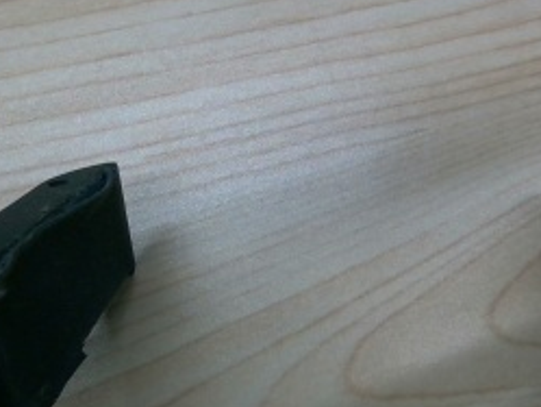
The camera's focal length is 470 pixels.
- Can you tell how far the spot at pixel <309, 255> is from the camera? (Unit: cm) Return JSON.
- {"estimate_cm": 9.9}
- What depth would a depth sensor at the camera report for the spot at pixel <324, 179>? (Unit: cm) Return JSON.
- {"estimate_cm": 10.5}
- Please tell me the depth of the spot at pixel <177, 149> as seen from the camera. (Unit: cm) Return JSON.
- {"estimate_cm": 11.1}
